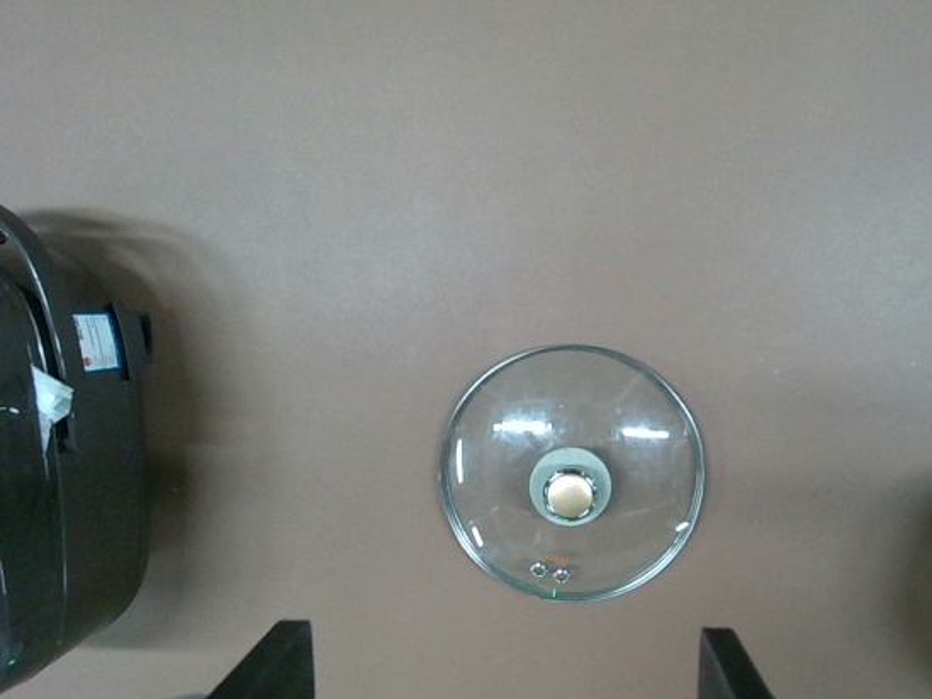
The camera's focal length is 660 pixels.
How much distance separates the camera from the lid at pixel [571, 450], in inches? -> 22.5 inches
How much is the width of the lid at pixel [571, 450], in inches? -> 9.4 inches
